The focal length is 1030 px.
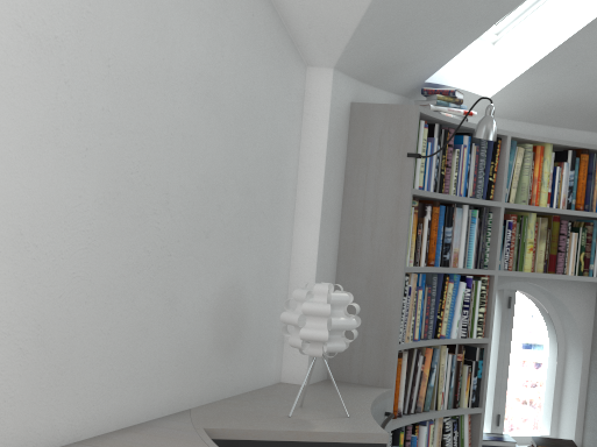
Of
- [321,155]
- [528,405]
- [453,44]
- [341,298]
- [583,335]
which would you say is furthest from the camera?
[528,405]

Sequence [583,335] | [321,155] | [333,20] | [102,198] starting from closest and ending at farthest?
[102,198] < [333,20] < [321,155] < [583,335]

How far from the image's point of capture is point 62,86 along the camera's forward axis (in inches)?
123

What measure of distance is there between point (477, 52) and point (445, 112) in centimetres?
57

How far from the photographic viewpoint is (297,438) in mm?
3735

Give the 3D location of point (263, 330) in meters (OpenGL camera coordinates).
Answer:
(-0.15, -0.48, -4.61)

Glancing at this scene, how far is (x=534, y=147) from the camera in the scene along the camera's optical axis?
19.2 feet

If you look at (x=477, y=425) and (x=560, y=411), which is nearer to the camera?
(x=477, y=425)

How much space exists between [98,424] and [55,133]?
3.21ft

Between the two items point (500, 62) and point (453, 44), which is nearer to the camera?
point (453, 44)

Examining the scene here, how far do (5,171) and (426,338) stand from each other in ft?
9.41

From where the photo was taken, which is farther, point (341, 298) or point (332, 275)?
point (332, 275)

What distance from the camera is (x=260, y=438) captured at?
3708 mm

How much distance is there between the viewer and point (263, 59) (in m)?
4.39

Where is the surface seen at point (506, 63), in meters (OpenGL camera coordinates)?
(1.17, 0.90, -5.78)

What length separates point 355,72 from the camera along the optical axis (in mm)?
4992

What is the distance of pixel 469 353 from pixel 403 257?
107 cm

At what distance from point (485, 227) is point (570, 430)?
1.62 m

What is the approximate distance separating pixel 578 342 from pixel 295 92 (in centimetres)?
274

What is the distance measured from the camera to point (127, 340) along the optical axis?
355 cm

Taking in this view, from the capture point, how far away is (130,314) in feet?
11.7

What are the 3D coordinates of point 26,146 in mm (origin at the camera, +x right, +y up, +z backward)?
(-759, 214, -2982)

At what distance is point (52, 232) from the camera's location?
3123mm
